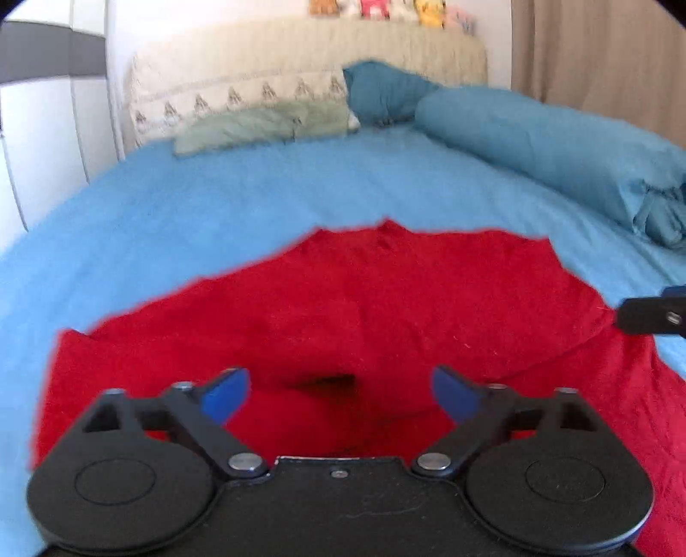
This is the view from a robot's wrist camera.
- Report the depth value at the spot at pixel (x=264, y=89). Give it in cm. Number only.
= 127.7
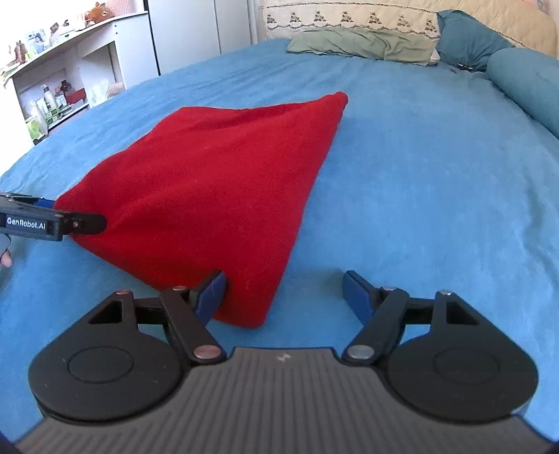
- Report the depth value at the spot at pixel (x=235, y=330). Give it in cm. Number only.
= 12.6
